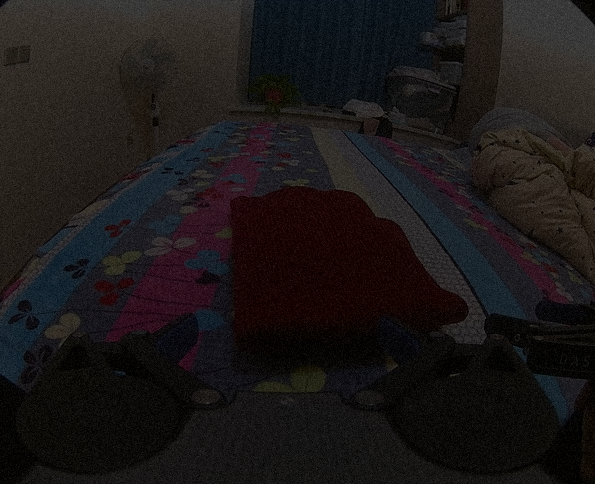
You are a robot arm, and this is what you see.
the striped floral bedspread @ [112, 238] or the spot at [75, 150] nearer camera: The striped floral bedspread @ [112, 238].
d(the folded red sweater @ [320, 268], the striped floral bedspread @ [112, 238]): 0.377 m.
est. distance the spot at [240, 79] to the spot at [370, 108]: 1.101 m.
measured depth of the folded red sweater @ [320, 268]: 0.299 m.
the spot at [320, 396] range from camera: 0.061 m.
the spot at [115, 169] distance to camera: 1.650 m.
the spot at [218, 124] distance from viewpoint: 1.395 m.
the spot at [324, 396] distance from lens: 0.061 m.
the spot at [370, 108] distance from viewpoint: 2.016 m.
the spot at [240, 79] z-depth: 1.946 m.
